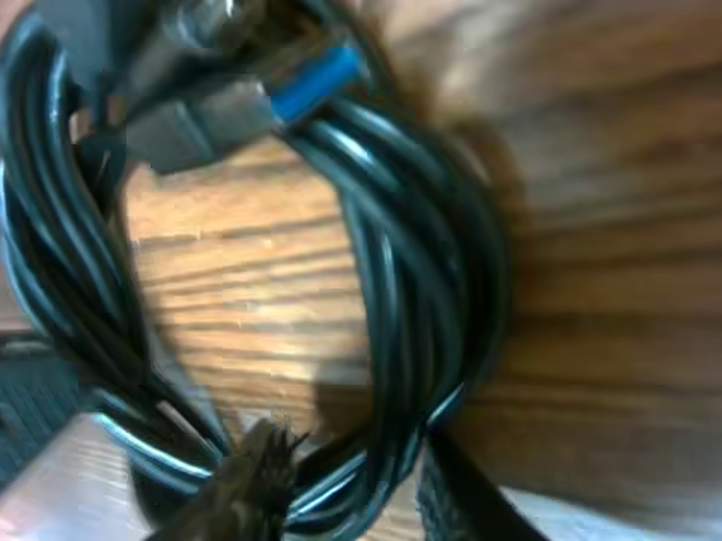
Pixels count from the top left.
The USB plug near column 262, row 102 and the point at column 172, row 463 sit about 10.4 centimeters from each other.
The distance from the camera to the USB plug near column 262, row 102 is 6.7 centimeters.
The point at column 3, row 89 sits 10.2 centimeters from the camera.
The estimated distance from the point at column 175, row 392 to the point at column 655, row 311 is 12.2 centimeters.
